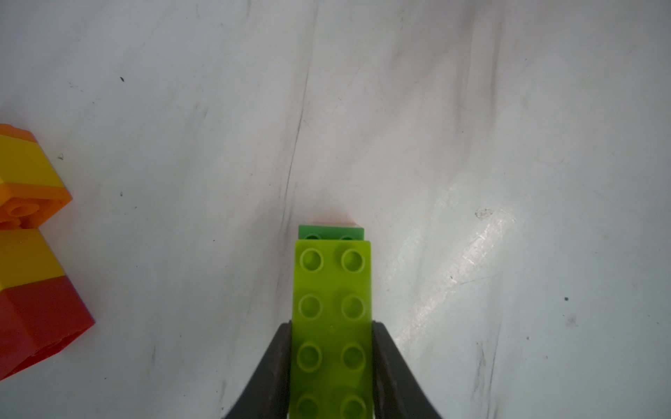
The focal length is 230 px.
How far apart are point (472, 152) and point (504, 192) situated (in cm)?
3.2

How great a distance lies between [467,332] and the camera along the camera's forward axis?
0.504 ft

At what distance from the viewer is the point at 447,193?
6.20 inches

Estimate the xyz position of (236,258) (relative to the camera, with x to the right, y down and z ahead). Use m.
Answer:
(-0.066, 0.035, 0.161)

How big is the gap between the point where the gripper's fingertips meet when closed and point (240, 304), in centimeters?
9.1

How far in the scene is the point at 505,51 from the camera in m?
0.160

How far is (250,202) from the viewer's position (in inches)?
6.38

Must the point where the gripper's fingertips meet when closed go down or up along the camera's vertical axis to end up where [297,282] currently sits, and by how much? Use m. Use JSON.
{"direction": "up", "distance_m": 0.023}

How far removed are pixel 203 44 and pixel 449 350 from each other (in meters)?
0.260

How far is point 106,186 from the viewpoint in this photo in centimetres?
16.7

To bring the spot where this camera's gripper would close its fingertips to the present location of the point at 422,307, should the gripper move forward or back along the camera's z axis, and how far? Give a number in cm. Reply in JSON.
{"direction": "forward", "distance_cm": 6.0}

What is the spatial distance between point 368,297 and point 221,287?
0.118 metres

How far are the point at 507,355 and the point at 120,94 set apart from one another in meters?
0.315

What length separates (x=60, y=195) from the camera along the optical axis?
0.532 feet

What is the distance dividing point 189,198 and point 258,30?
0.122 m

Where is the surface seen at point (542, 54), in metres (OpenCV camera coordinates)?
(0.142, -0.095, 0.159)

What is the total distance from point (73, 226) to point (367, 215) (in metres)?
0.207

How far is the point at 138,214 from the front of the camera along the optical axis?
165mm

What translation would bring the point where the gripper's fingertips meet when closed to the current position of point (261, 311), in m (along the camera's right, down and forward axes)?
(-0.048, 0.018, 0.064)

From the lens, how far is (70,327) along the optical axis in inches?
5.96

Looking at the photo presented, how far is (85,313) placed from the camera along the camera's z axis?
16.2 cm

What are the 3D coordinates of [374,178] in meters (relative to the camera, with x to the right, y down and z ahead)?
(0.029, -0.016, 0.159)
